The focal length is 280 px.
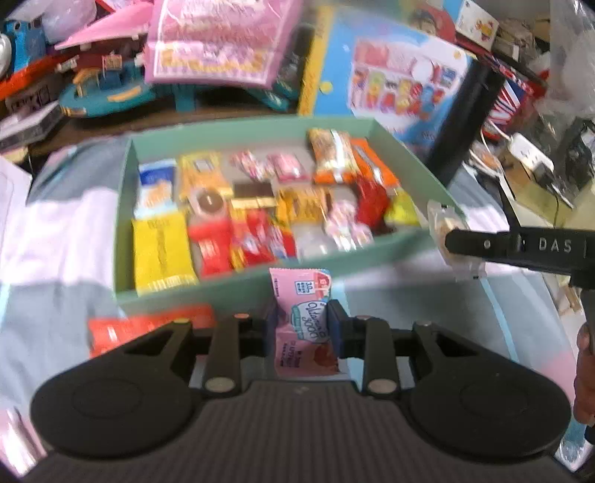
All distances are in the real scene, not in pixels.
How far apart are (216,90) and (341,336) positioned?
1.601 feet

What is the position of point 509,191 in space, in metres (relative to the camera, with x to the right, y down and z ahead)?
(0.553, -0.122, 0.569)

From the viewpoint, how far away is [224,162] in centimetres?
37.2

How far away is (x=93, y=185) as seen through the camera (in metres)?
0.307

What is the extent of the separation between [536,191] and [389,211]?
0.548 m

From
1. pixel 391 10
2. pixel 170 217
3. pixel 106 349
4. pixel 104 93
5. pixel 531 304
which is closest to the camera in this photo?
pixel 106 349

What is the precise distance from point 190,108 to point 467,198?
52.4cm

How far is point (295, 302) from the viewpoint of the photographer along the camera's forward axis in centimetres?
14.6

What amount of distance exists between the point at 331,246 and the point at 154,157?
0.269 metres

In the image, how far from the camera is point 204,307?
220 millimetres

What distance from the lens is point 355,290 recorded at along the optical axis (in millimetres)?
278

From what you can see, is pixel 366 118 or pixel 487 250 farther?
pixel 366 118

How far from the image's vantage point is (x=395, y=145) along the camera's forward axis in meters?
0.396

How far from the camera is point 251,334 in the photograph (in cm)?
10.0

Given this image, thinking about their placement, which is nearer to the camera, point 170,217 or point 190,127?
point 170,217

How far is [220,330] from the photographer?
0.292 ft

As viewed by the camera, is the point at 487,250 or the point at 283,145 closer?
the point at 487,250

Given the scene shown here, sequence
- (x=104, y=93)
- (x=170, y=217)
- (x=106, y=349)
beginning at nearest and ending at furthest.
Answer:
(x=106, y=349), (x=170, y=217), (x=104, y=93)

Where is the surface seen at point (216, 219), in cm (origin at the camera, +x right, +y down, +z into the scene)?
(-8.9, -1.9, 28.8)

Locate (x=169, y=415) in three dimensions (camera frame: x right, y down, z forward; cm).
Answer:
(-2.8, 3.7, 4.5)

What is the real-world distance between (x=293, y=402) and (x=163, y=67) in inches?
17.66

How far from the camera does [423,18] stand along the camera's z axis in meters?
0.526

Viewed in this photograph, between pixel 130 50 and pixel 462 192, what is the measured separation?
72.0 cm
